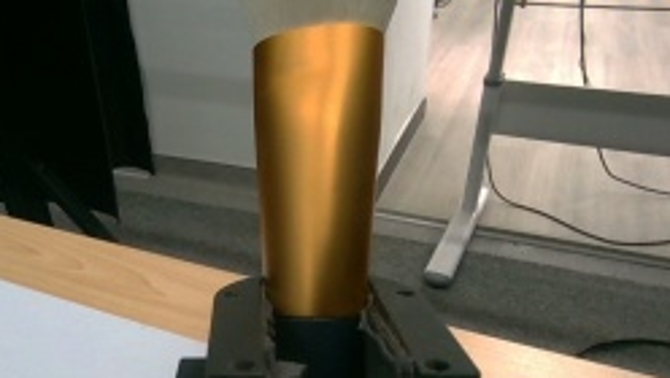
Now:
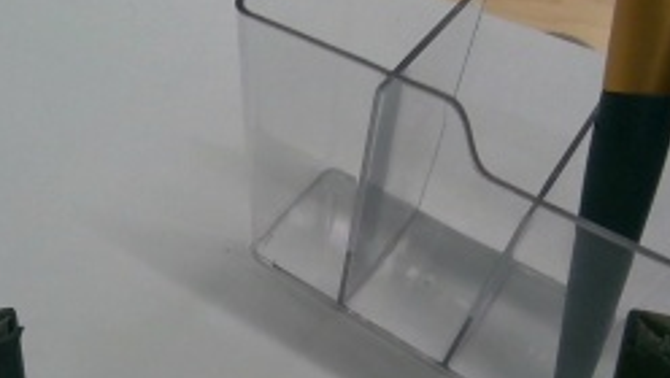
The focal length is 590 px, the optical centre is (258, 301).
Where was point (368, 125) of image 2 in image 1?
out of view
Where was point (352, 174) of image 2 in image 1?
out of view
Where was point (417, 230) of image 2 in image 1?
out of view
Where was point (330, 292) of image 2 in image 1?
out of view
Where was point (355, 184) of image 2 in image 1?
out of view
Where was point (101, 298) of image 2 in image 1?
out of view
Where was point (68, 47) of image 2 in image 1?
out of view
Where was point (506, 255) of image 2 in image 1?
out of view
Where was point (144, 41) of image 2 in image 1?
out of view
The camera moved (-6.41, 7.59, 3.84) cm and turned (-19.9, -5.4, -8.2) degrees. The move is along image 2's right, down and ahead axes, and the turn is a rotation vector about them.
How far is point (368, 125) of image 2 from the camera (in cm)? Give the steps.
Same point in image 1: out of view, so can't triangulate
Estimated depth ≈ 13.9 cm
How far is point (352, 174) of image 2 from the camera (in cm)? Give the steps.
Same point in image 1: out of view, so can't triangulate
Estimated depth ≈ 15.5 cm
